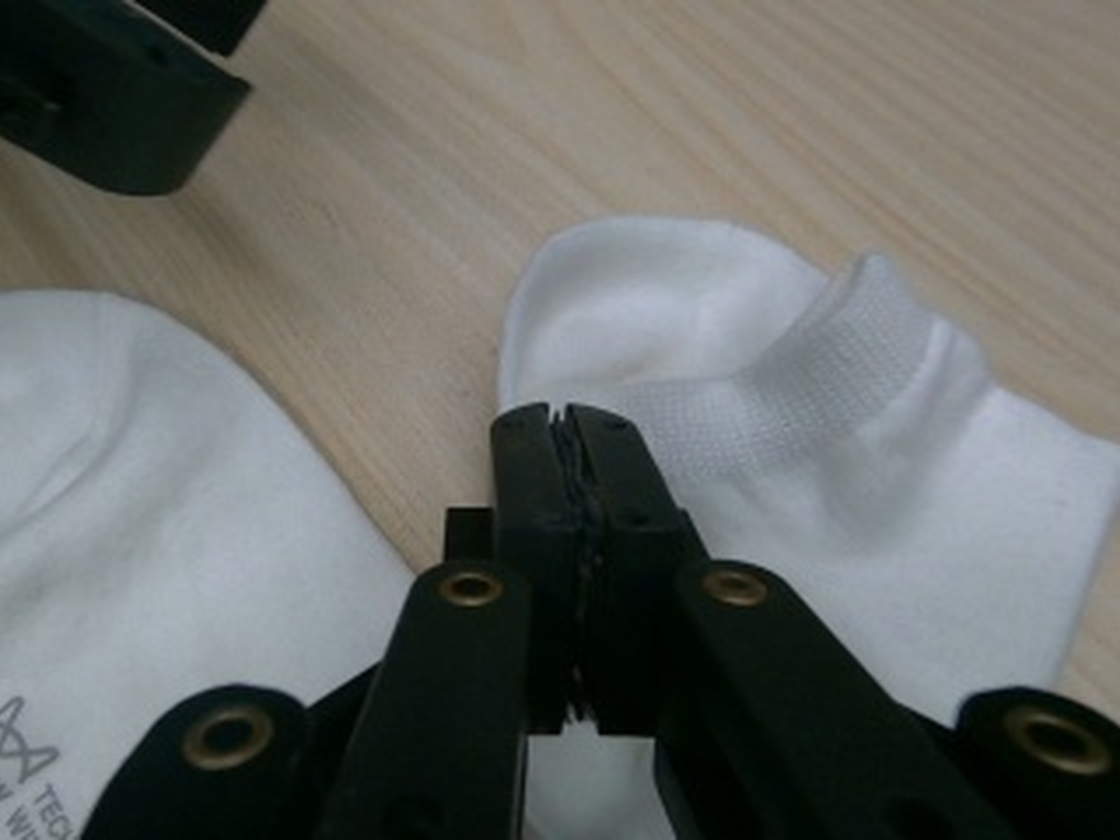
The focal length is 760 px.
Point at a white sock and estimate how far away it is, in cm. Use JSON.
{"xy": [869, 474], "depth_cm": 9.3}
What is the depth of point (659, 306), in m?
0.119
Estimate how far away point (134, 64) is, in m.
0.089
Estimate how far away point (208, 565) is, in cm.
12.5
